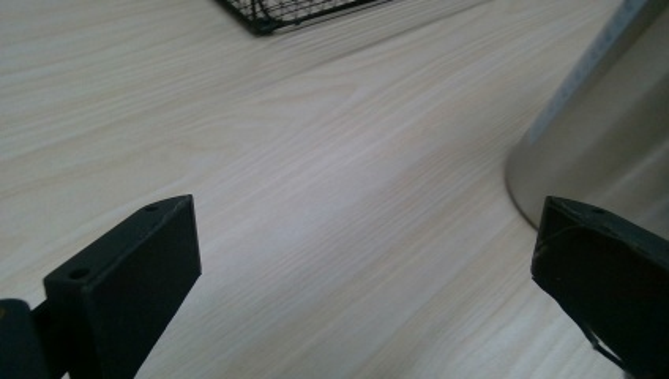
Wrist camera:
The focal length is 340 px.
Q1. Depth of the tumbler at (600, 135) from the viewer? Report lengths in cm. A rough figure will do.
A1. 14 cm

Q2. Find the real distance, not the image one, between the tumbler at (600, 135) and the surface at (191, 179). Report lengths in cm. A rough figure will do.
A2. 19 cm

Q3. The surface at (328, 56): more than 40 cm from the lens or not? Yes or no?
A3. no

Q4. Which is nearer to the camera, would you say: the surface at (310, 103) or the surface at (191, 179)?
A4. the surface at (191, 179)

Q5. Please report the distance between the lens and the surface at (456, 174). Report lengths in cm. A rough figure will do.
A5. 19 cm

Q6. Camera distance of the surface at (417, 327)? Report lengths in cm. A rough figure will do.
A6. 14 cm

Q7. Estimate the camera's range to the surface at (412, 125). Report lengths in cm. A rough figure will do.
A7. 22 cm

